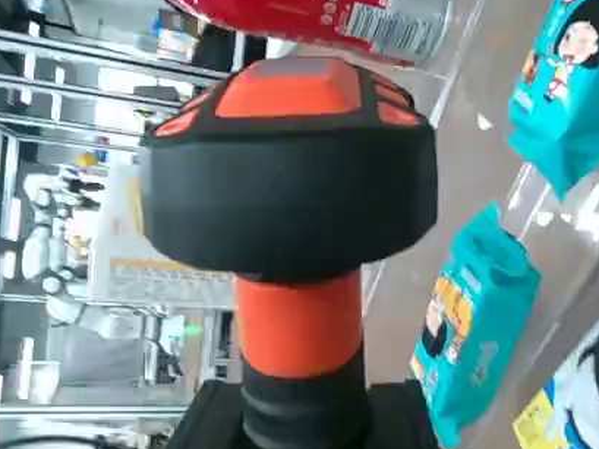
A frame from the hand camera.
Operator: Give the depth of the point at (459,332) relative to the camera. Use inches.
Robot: Close to 11 inches.
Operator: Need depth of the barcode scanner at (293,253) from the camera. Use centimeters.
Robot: About 9 centimeters.
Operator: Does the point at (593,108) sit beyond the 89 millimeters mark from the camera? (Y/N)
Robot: Y
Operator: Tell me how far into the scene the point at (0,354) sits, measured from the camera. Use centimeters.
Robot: 520 centimeters from the camera.
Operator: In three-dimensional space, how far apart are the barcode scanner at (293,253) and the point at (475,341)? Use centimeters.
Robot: Estimated: 21 centimeters.
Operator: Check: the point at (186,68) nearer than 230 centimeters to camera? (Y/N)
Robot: Y
